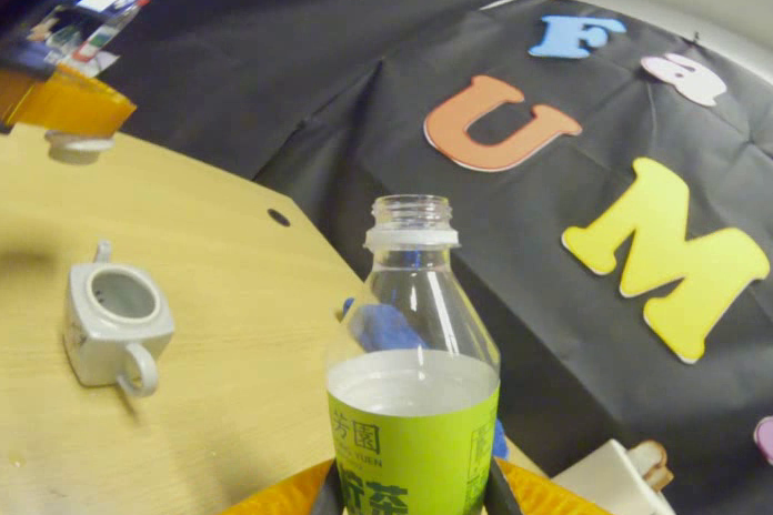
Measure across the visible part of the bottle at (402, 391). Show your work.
Real span ≈ 5.5 cm
Edges: (328, 391), (498, 391)
Apparent span = 498 - 328 = 170 px
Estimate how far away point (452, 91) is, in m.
0.766
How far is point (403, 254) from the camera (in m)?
0.112
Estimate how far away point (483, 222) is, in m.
0.669
